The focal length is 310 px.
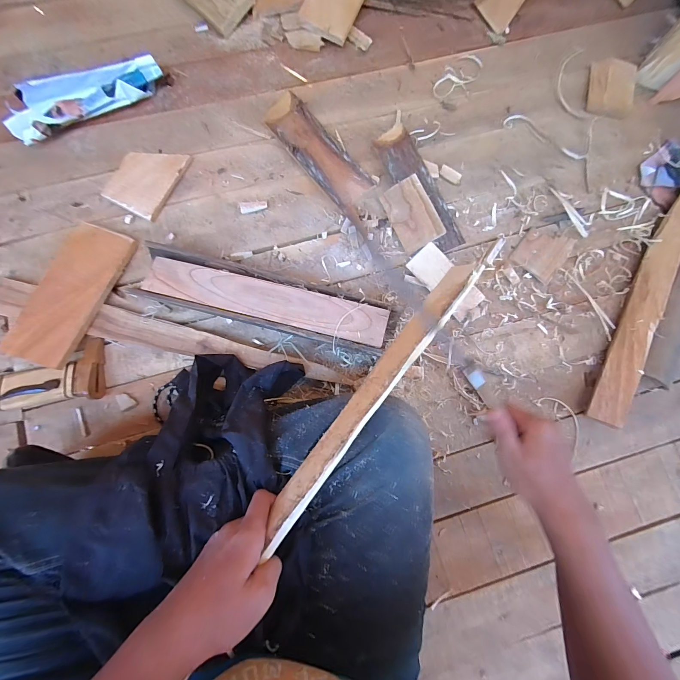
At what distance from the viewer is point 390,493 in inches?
12.69

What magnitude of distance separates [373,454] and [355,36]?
0.783 meters

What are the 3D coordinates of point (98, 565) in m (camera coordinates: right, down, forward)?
(-0.228, 0.212, 0.291)

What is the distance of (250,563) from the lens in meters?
0.264

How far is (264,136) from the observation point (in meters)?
0.587

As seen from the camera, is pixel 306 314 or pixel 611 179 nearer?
pixel 306 314

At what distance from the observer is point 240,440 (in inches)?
13.97

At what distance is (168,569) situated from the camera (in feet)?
0.984

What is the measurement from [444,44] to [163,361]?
2.746 feet

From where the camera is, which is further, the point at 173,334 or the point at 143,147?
the point at 143,147

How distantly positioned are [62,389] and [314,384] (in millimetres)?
392

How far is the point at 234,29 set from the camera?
2.005ft

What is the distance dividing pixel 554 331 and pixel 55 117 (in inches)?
37.15

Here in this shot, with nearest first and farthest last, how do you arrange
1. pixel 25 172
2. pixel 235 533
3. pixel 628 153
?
pixel 235 533, pixel 25 172, pixel 628 153

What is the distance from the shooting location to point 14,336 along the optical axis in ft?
1.559

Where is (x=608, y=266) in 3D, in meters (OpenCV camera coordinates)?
(0.504, -0.138, 0.578)

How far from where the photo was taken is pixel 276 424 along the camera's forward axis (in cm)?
39.1

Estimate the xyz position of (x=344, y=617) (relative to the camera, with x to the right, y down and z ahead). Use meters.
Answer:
(0.005, 0.282, 0.313)

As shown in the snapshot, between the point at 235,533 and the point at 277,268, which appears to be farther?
the point at 277,268

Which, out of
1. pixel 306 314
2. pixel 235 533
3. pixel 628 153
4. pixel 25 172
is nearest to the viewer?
pixel 235 533

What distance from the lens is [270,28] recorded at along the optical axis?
2.028ft

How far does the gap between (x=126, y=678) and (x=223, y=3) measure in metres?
0.965

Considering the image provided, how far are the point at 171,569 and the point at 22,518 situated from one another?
5.70 inches
